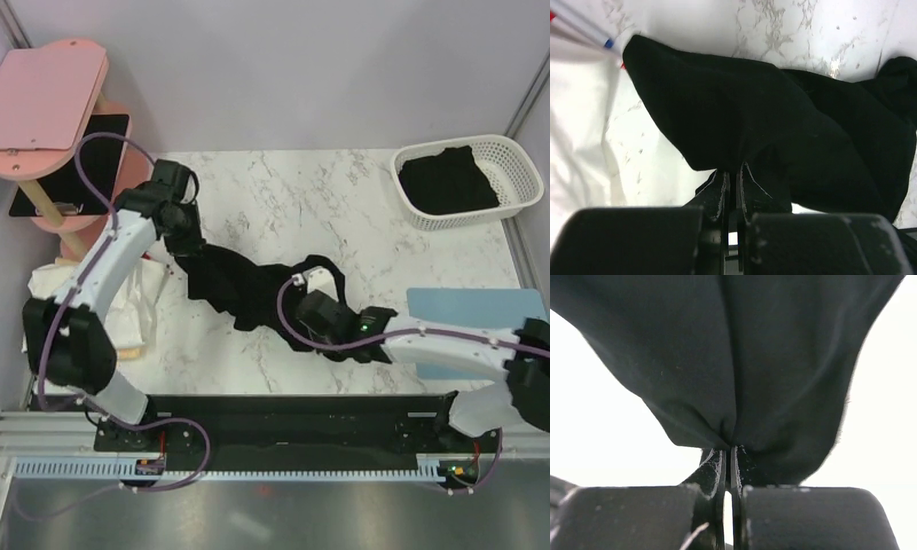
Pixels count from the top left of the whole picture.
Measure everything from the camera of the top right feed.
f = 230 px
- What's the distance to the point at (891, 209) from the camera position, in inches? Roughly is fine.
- approximately 13 in
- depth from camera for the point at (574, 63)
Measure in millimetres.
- approximately 192 mm
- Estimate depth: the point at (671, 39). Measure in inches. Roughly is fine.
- approximately 9 in
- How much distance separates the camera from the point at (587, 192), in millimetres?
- approximately 243 mm
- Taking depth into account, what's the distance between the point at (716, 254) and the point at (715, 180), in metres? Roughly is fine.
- approximately 0.05 m
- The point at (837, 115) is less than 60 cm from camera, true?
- yes
